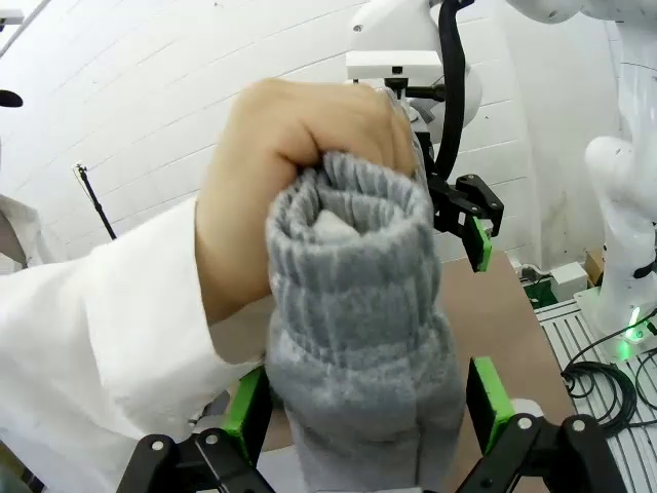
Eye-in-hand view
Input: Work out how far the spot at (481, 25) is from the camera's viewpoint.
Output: around 1.27 metres
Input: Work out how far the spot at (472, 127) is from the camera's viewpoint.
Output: around 1.50 metres
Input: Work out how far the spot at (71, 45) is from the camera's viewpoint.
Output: around 1.47 metres
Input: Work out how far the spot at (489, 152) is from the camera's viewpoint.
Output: around 1.53 metres
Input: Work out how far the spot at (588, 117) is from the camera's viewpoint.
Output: around 1.33 metres
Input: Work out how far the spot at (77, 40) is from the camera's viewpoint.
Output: around 1.46 metres
